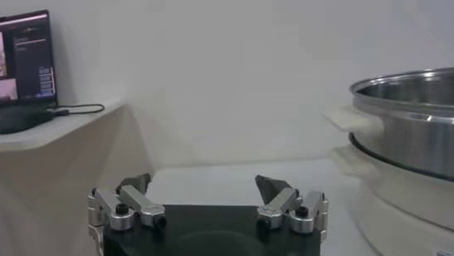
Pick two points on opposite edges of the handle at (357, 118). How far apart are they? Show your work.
True size ≈ 6.6 cm
Edge pixels: (325, 117), (381, 120)
Size in the image = sqrt((381 - 325)^2 + (120 - 117)^2) = 56 px
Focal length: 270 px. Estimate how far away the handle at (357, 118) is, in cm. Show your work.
Distance = focal length * true size / size in the image = 270 * 6.6 / 56 = 31.8 cm
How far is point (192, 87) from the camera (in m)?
0.71
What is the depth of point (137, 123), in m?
0.74
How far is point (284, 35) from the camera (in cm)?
65.2
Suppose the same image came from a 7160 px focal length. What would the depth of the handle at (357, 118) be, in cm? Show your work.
Distance = focal length * true size / size in the image = 7160 * 6.6 / 56 = 843.9 cm
